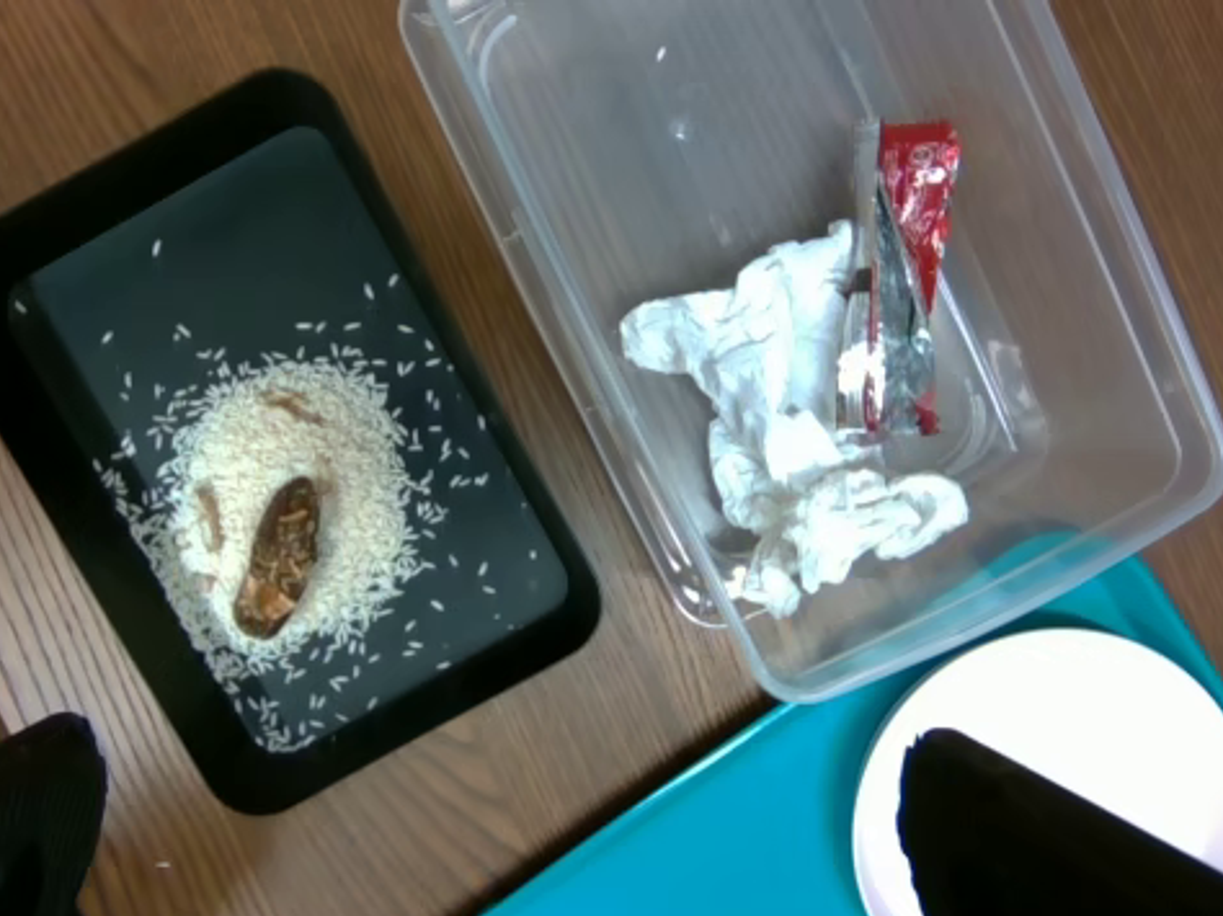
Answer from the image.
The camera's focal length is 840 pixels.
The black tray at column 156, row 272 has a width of 19.3cm.
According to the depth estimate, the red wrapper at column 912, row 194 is 33.5cm from the camera.
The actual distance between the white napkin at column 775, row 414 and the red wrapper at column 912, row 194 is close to 10.4cm.
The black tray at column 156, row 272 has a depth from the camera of 36.9cm.
